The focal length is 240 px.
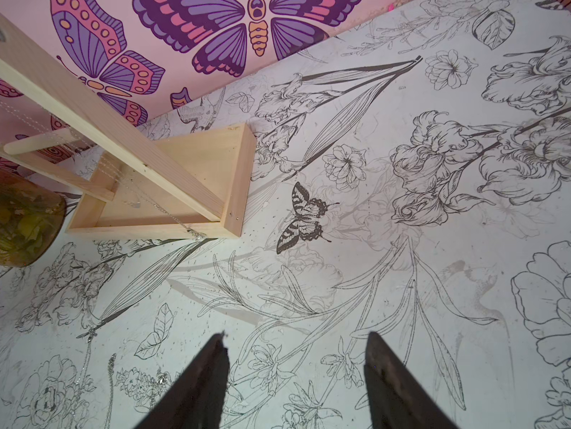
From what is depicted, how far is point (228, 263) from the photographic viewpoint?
31.4cm

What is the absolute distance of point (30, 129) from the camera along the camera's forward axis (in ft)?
1.742

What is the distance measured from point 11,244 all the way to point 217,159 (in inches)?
16.07

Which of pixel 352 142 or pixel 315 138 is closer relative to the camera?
pixel 352 142

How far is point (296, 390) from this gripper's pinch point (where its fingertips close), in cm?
17.6

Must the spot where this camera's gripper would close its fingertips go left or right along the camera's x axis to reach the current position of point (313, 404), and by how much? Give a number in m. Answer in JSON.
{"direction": "right", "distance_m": 0.022}

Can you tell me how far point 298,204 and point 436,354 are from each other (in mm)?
198

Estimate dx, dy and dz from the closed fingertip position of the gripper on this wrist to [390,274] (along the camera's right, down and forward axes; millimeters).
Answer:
(102, 7, 145)

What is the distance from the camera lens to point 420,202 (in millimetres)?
255

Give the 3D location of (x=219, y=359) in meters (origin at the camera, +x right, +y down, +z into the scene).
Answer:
(-0.023, 0.048, 0.087)

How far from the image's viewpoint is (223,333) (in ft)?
0.921

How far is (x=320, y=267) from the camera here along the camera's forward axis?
0.881 ft

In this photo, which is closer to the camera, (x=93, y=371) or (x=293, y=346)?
(x=293, y=346)

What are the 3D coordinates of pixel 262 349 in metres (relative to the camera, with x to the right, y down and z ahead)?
(-0.024, 0.134, 0.259)

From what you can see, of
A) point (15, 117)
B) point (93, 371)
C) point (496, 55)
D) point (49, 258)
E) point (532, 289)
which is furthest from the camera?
point (15, 117)

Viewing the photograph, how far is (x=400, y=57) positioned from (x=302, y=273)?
0.316m

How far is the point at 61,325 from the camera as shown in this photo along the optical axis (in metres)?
0.379

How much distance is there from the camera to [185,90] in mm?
495

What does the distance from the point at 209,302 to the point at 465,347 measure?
0.267m

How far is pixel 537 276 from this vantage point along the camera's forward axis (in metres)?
0.198

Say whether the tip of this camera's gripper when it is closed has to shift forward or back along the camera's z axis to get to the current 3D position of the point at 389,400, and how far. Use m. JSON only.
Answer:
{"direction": "back", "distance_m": 0.024}

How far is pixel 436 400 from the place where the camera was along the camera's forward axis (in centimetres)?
19.4

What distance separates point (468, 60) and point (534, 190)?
7.06 inches

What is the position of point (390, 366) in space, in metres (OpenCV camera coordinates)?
(0.032, 0.043, 0.074)

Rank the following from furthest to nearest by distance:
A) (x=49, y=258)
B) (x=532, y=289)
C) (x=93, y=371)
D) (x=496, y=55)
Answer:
1. (x=49, y=258)
2. (x=93, y=371)
3. (x=496, y=55)
4. (x=532, y=289)

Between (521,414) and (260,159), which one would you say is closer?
(521,414)

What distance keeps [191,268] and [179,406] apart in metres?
0.286
